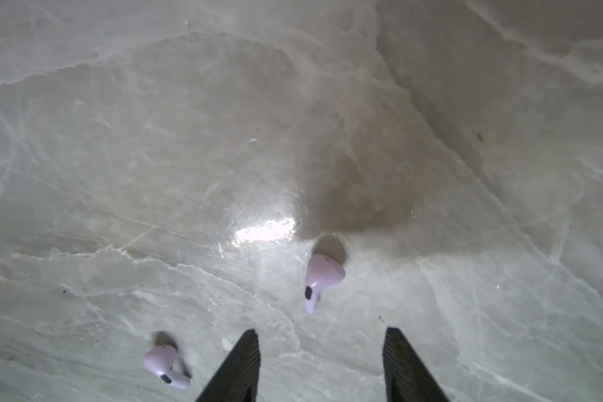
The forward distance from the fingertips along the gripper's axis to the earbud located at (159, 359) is 1.3 in.
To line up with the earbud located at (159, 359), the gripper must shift left.
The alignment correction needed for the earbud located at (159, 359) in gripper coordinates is 3.3 in to the left and 2.2 in down.
